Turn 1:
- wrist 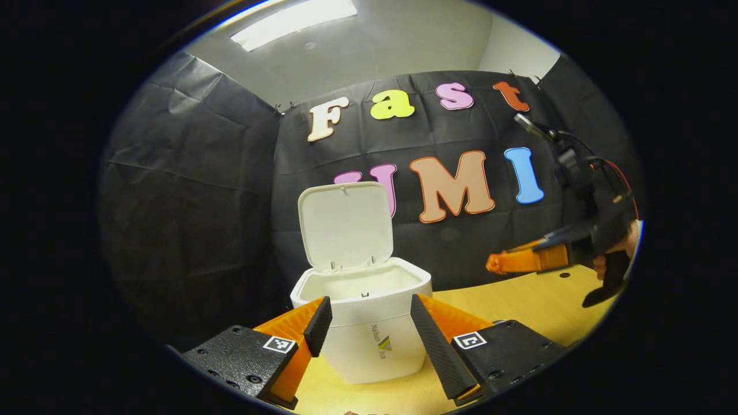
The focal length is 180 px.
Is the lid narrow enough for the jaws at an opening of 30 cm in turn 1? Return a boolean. True
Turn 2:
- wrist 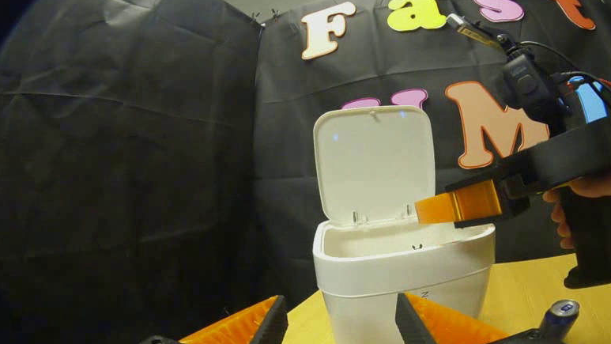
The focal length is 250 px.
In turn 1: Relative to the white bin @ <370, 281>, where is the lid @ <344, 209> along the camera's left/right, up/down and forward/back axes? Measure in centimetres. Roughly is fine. Left by 5 cm, up by 17 cm, back by 0 cm
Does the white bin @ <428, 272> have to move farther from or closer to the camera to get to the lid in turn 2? Farther
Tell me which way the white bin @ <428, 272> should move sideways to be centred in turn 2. Left
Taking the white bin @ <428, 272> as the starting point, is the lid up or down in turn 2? Up
